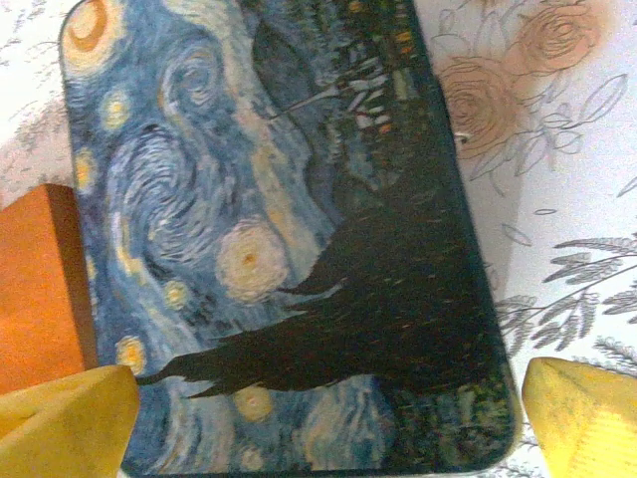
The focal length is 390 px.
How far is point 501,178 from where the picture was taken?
0.157 meters

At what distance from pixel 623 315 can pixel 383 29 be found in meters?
0.130

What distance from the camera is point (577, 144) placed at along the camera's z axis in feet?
0.482

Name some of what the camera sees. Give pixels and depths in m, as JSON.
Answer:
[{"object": "orange-brown wooden block", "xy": [35, 289], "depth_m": 0.236}, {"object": "blue tin", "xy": [289, 239], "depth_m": 0.107}]

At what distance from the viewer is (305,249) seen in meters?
0.105

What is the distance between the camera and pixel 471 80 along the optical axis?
0.163 meters

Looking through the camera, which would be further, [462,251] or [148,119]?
[148,119]

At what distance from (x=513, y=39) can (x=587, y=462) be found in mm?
153

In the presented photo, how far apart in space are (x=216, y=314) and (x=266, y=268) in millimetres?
22

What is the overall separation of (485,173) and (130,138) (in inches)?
5.33

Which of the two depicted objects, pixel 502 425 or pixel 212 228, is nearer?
pixel 502 425

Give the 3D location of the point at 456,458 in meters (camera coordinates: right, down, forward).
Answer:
(0.031, 0.050, 0.089)

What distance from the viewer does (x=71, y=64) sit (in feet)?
0.477

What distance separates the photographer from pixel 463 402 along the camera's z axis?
88 millimetres

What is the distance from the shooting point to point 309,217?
105mm

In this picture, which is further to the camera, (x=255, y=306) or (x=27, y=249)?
(x=27, y=249)

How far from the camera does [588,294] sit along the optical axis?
0.470 feet

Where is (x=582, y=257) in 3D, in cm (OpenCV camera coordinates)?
(9.8, 0.7, 14.5)
